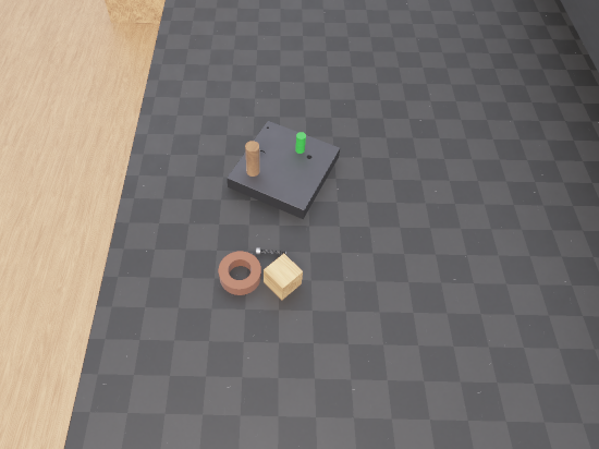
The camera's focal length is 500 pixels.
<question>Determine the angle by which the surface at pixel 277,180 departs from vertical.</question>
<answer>90°.</answer>
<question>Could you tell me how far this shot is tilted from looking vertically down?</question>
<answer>33°.</answer>
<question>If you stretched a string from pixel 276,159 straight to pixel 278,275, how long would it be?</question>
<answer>8.2in.</answer>
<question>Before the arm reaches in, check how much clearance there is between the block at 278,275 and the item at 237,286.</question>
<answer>0.2in.</answer>
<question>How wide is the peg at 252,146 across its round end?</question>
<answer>0.8in.</answer>
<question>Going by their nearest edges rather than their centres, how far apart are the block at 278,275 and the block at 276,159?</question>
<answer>3.4in.</answer>
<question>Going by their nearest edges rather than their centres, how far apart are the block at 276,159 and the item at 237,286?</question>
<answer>3.8in.</answer>
